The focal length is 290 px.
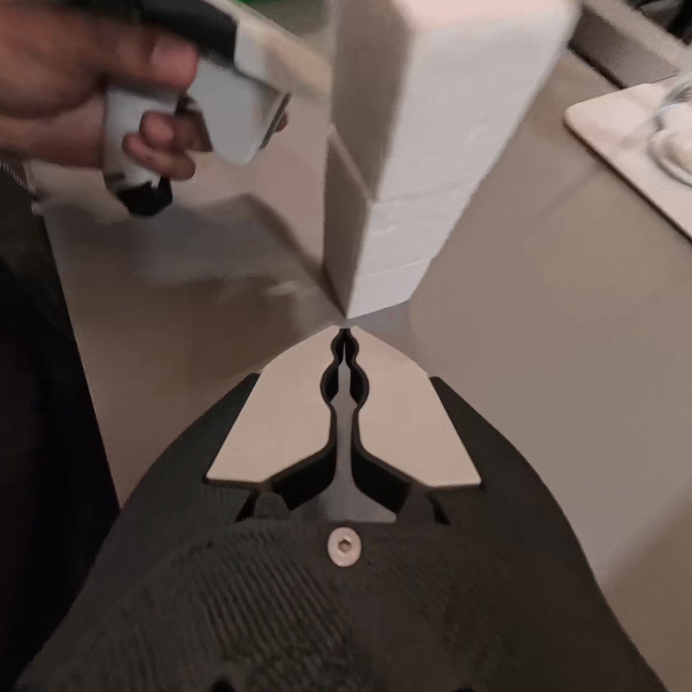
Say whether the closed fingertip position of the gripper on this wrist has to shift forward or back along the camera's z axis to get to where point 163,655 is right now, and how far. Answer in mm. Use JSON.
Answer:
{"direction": "back", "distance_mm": 107}

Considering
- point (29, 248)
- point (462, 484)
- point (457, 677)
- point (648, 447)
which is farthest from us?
point (29, 248)

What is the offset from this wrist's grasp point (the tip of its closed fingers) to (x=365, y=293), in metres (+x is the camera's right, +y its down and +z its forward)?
(0.012, -0.024, 0.027)

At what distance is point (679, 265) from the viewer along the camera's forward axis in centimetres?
24.4

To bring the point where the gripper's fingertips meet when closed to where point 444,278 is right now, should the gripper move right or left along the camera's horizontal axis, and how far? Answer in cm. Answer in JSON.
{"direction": "right", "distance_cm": 7.4}

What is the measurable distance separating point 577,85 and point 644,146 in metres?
0.109

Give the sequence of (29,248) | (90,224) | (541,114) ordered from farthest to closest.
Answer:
(541,114) → (29,248) → (90,224)

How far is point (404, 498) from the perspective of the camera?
68 mm

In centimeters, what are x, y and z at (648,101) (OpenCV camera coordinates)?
(33.8, -27.2, 32.4)

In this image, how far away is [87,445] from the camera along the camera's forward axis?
0.190m

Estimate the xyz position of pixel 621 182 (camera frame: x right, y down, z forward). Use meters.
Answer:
(0.262, -0.156, 0.276)

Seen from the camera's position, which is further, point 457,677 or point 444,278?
point 444,278

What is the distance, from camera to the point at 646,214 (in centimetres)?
26.3

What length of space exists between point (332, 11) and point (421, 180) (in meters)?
0.409

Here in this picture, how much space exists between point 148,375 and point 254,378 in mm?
119

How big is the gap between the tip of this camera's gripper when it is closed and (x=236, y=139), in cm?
11.7

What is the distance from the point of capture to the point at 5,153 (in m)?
0.165

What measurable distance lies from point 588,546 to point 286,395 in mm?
195

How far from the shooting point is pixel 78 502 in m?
0.180

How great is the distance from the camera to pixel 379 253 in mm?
140

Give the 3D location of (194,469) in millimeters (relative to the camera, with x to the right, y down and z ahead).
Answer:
(-35, 28, 67)

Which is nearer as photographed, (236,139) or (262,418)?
(262,418)

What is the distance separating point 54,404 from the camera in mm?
192

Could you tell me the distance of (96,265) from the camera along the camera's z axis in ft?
0.644

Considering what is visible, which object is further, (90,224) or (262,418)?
(90,224)

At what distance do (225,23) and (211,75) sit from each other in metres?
0.023

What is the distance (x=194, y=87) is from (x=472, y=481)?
0.644 feet
